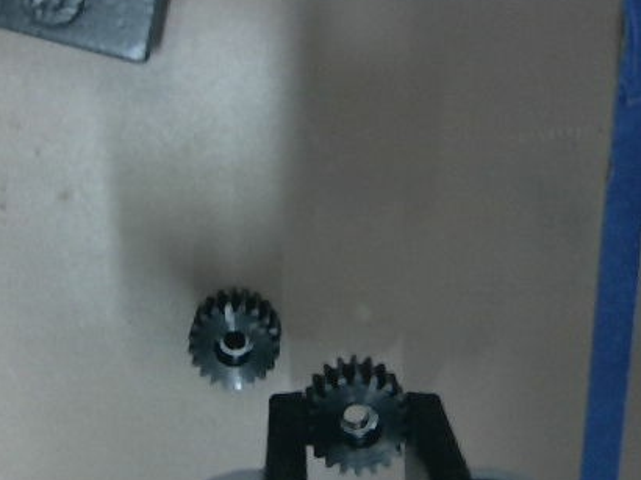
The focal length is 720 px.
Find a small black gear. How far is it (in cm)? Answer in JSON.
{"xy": [358, 415], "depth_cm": 15.4}
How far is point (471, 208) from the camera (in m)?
0.173
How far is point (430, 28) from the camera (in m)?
0.163
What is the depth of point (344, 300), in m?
0.178
